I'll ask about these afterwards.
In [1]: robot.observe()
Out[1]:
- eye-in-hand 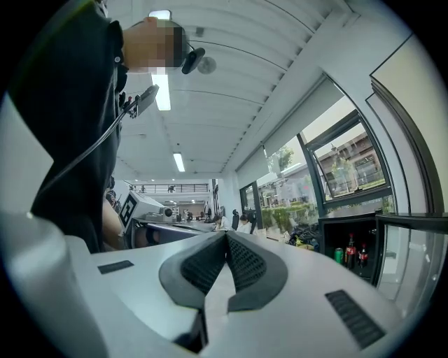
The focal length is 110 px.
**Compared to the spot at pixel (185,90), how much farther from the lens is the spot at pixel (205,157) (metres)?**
1.98 meters

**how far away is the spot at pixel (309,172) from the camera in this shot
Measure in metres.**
1.33 meters

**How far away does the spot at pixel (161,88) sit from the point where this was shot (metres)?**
0.83 meters

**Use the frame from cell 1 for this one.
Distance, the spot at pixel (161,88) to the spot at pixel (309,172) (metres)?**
2.18 meters

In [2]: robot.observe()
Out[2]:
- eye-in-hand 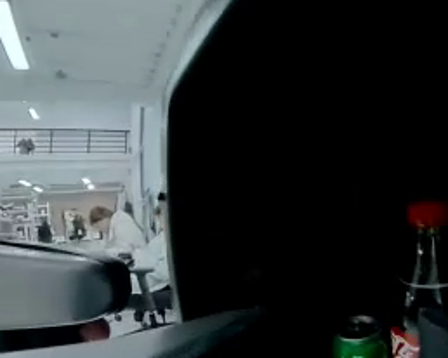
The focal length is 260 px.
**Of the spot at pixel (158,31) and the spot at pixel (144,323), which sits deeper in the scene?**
the spot at pixel (158,31)

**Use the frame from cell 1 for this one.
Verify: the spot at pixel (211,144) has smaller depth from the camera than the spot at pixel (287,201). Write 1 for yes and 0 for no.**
0

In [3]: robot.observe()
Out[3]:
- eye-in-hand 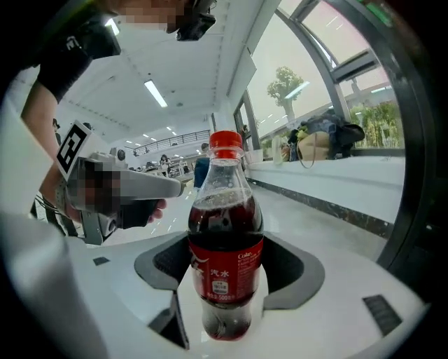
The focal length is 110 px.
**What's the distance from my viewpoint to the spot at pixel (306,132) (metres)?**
0.67 meters

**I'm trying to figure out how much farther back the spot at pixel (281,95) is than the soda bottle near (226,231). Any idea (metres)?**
1.03 meters

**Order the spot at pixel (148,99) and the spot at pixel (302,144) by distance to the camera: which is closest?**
the spot at pixel (302,144)

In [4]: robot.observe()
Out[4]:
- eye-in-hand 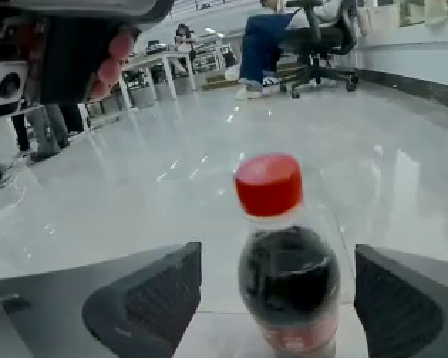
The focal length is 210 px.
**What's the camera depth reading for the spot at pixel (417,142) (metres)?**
0.47 meters

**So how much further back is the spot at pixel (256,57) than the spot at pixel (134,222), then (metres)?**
0.93 meters

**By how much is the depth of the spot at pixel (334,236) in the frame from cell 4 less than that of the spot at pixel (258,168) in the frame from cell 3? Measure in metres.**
1.29 meters

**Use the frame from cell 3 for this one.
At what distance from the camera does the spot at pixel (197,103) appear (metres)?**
3.04 meters

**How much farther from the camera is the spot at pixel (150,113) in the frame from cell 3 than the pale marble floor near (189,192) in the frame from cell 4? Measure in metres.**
2.10 meters

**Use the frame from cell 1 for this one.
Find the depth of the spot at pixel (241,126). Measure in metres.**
2.14 meters

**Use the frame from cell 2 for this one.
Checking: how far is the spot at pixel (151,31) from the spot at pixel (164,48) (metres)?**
0.30 meters

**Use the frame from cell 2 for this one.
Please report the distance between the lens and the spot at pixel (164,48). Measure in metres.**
3.07 meters

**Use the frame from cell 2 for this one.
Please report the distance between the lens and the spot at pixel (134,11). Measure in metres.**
2.44 meters

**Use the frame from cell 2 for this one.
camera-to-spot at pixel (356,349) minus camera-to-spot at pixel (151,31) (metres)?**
-2.58 meters

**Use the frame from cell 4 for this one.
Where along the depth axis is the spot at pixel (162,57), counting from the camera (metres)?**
2.77 meters

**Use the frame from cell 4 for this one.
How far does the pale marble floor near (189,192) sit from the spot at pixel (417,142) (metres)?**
0.68 meters

